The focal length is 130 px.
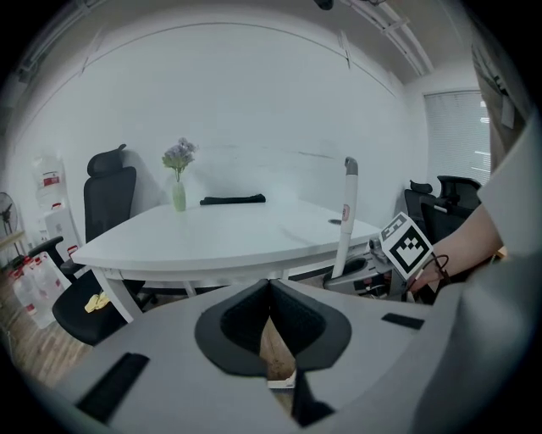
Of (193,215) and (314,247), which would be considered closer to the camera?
(314,247)

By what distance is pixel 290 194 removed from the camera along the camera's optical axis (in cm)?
85.0

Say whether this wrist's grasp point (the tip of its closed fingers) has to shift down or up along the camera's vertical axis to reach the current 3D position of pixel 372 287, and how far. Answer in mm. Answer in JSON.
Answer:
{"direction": "down", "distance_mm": 74}

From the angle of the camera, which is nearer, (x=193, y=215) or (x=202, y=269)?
(x=202, y=269)

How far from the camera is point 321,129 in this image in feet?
2.495

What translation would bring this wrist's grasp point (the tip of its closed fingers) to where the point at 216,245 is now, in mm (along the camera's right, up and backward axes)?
(-120, -7, -143)

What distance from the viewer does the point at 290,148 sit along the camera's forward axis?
0.756m

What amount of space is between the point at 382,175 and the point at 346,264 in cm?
135.5

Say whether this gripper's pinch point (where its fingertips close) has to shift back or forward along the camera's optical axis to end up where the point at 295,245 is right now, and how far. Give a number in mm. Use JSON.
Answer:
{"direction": "forward", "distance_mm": 156}

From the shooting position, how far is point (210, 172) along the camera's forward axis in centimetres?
68.5

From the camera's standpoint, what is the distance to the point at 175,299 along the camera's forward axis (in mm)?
831

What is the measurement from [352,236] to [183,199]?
25.19 inches

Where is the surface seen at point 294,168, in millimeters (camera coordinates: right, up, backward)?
(159, 319, -801)

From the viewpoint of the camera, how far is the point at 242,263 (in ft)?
0.736

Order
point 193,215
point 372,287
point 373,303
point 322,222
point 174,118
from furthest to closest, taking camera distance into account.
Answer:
point 174,118 → point 193,215 → point 322,222 → point 372,287 → point 373,303

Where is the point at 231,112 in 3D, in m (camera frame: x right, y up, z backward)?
(-0.222, 0.605, -0.603)

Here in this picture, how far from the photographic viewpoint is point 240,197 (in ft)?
2.543

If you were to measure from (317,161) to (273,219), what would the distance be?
0.639 meters

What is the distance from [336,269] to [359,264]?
5.9 centimetres

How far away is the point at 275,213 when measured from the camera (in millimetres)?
509

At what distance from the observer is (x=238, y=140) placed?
667 millimetres

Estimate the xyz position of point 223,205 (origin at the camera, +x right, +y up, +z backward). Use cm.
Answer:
(-24.0, 5.8, -63.2)

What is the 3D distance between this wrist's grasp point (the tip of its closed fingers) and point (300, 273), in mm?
1289

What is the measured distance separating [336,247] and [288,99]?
2.969ft

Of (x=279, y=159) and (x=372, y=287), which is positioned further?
(x=279, y=159)

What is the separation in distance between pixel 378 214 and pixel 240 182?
4.708 ft

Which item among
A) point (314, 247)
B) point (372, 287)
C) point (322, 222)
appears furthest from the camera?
point (322, 222)
